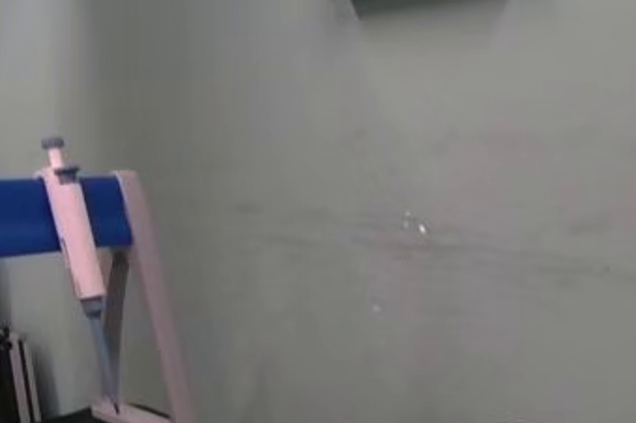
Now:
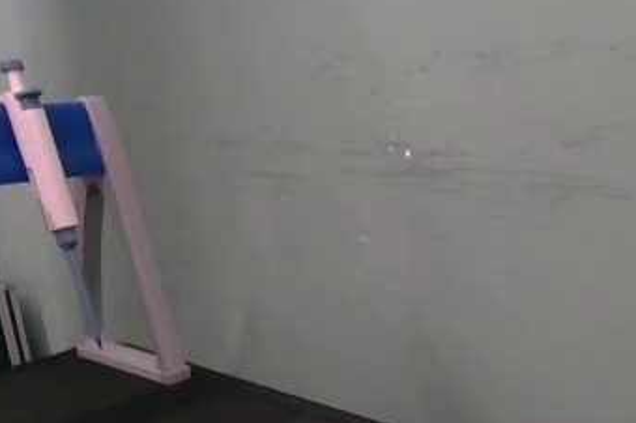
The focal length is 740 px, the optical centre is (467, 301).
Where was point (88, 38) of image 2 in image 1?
[119, 103]
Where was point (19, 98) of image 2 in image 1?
[58, 173]
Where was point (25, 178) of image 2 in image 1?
[57, 249]
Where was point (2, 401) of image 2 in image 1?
out of view
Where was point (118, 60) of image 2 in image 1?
[146, 126]
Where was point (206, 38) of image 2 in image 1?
[232, 110]
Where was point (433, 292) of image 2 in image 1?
[441, 364]
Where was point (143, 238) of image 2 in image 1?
[164, 307]
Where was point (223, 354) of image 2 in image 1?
[231, 414]
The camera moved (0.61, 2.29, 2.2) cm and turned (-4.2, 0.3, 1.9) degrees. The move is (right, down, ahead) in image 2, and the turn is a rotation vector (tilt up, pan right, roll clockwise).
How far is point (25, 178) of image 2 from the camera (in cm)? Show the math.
Match in image 1: (57, 249)
Lens distortion: small
Corrected for the turn = (57, 249) rotated by (4.2, -0.3, -1.9) degrees = (47, 208)
Disparity in y = 208 - 178 = 30 px
Pixels from centre = 208 - 301 = -93 px
Depth = (focal length · move down - pixels from centre · move ahead) / disparity = (740 · 2.29 - (-93) · 2.2) / 30 = (1694.6 - (-204.6)) / 30 = 1899.2 / 30 = 63.3 cm
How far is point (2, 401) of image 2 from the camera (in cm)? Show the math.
Match in image 1: out of view, so can't triangulate
Depth by eye ≈ 69.5 cm
